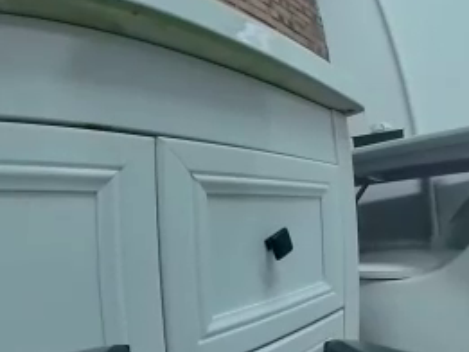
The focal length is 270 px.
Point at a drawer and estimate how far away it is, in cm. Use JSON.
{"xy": [234, 299], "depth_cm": 27.5}
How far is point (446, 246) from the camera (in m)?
0.78
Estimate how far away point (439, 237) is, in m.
0.93
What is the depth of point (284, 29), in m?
1.14
